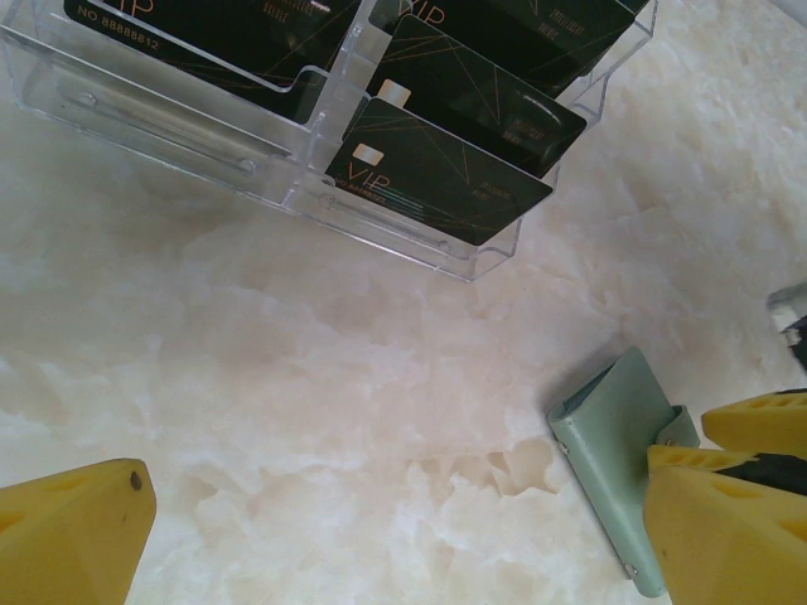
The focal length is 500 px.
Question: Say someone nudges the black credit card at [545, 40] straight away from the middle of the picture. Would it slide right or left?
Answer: right

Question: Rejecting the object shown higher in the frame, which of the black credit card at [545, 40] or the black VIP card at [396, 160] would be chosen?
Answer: the black VIP card

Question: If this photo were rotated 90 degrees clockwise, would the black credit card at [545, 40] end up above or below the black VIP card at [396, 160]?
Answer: below

